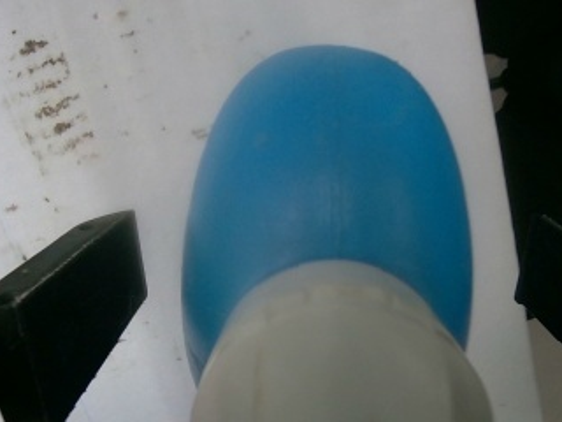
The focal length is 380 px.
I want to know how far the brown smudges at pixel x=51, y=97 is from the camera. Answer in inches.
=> Around 8.7 inches.
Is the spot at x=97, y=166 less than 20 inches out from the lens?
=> yep
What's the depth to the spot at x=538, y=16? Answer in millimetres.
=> 329 millimetres or so.
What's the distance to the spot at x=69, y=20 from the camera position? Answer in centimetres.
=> 21.1 centimetres.
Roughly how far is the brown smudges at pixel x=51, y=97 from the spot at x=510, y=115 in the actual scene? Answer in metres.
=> About 0.393 metres, straight-line.
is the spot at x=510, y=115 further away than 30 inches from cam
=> nope
